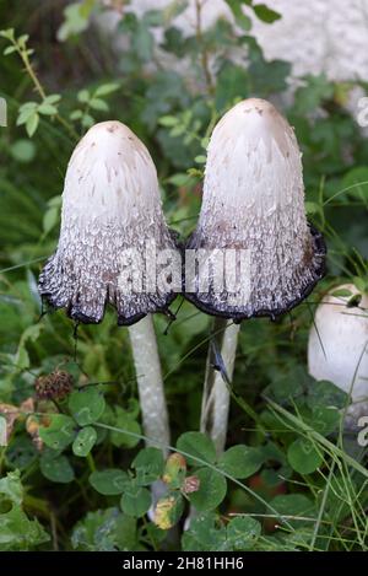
the black mushroom gill edge at (275, 311), width Answer: about 5.0cm
How far are the black mushroom gill edge at (275, 311) and the mushroom stem at (150, 383) from each other? Answer: about 9.9cm
Measure the width of the serrated green leaf at (241, 461) from the image. Answer: about 1.4cm
Let me know the depth of the serrated green leaf at (241, 461). Answer: about 53.1cm
